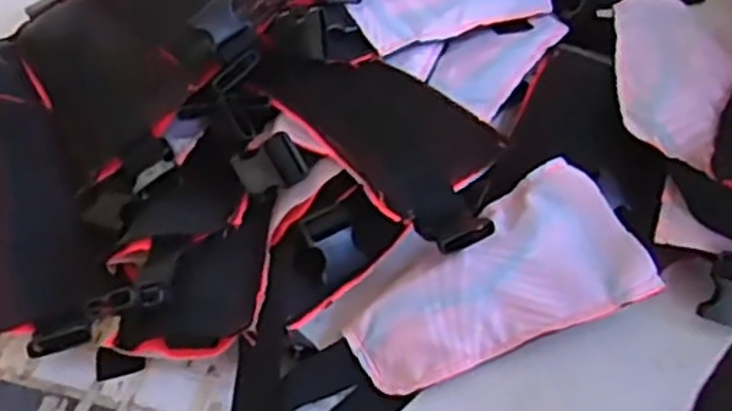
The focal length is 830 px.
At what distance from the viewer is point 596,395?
2.089 ft

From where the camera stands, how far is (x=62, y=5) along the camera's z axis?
2.764ft

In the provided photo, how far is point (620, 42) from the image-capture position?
0.82 metres

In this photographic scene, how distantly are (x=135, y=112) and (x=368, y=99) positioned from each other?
0.21m

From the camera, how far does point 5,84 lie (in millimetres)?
765

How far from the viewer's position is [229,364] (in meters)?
0.65

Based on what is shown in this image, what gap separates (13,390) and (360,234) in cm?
29.6

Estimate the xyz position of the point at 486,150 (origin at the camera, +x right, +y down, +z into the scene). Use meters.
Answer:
(0.101, -0.047, 0.705)

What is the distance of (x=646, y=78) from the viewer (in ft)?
2.56

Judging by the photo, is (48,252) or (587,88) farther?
(587,88)

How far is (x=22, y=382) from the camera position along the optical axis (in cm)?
64.1

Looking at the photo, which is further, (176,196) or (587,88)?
(587,88)

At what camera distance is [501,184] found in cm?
72.2

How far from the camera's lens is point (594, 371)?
25.43 inches

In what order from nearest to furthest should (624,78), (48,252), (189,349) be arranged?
(189,349) < (48,252) < (624,78)

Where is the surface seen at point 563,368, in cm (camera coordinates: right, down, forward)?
(15.0, 12.4, 64.7)

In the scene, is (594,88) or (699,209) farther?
(594,88)

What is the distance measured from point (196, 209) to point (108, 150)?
0.12 meters

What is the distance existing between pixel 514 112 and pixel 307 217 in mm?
235

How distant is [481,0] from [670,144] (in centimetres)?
23.9

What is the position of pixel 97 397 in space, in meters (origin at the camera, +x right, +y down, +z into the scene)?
(-0.205, 0.146, 0.632)

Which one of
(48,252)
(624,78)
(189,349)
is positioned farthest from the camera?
(624,78)

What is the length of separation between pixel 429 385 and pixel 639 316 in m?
0.18
